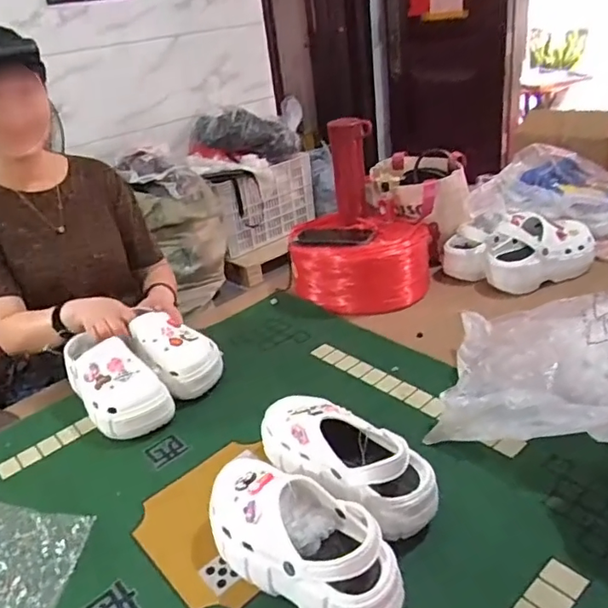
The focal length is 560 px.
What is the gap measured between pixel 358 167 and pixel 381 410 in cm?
52.0

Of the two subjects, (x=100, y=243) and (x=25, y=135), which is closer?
(x=25, y=135)

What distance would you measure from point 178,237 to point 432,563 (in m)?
1.934

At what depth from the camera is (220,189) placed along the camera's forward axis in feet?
8.333

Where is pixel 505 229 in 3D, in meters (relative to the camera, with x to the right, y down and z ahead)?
(0.394, -0.146, 1.095)

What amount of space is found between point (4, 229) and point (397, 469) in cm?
91.1

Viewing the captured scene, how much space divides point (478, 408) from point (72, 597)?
1.786 ft

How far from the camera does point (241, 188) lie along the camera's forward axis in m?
2.677

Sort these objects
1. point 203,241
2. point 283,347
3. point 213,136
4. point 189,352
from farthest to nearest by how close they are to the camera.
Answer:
point 213,136, point 203,241, point 283,347, point 189,352

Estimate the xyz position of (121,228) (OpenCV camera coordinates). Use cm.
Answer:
(-40.3, -16.6, 123.6)

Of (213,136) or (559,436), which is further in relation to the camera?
(213,136)

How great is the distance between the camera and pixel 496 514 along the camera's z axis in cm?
64.9

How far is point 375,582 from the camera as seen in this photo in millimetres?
542

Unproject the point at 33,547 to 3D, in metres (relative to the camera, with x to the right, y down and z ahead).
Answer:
(-0.326, 0.294, 0.676)

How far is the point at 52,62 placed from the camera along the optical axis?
2.475m

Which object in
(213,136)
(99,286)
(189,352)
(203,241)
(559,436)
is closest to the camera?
(559,436)

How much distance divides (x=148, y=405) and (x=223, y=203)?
6.003 feet

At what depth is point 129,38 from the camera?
256.3cm

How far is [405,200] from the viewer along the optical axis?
1.170 metres

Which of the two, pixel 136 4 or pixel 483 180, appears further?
pixel 136 4

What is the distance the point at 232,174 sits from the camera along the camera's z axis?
2.616m

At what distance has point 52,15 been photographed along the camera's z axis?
7.637 feet

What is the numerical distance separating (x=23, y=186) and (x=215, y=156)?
61.68 inches
